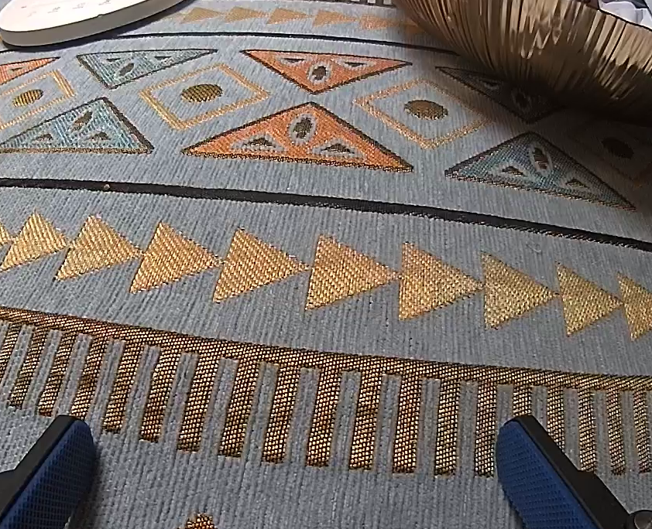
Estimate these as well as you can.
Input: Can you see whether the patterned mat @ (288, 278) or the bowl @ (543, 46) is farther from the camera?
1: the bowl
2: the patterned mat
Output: 1: the bowl
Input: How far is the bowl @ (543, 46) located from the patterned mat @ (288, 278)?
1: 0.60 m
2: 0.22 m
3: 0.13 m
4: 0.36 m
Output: 3: 0.13 m
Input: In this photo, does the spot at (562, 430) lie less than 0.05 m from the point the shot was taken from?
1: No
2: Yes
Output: 1: No
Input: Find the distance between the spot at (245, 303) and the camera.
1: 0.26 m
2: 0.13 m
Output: 2: 0.13 m
